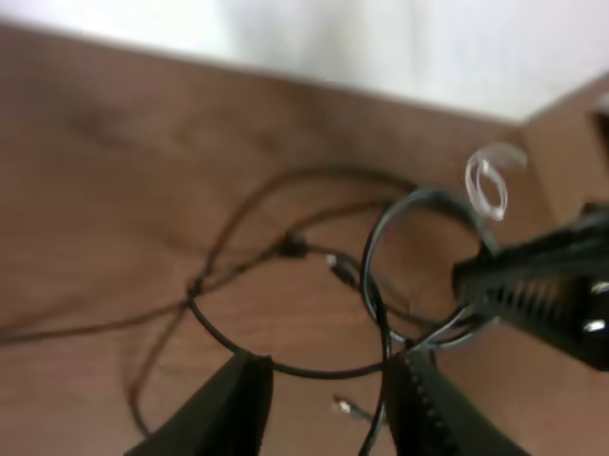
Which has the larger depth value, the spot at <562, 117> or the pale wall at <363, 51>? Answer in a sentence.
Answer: Seen from the camera, of the spot at <562, 117> and the pale wall at <363, 51> the further one is the spot at <562, 117>.
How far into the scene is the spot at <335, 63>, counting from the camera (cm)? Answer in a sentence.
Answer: The range from the camera to the spot at <335, 63> is 57 centimetres.
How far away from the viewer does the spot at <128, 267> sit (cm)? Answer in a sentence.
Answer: From the lens, the spot at <128, 267> is about 38 centimetres away.
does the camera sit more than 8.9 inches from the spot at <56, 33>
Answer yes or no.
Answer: yes
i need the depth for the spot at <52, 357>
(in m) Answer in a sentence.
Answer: The camera sees the spot at <52, 357> at a depth of 0.33 metres.
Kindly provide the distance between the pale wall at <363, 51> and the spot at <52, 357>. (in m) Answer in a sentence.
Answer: The distance of the pale wall at <363, 51> from the spot at <52, 357> is about 0.50 metres.
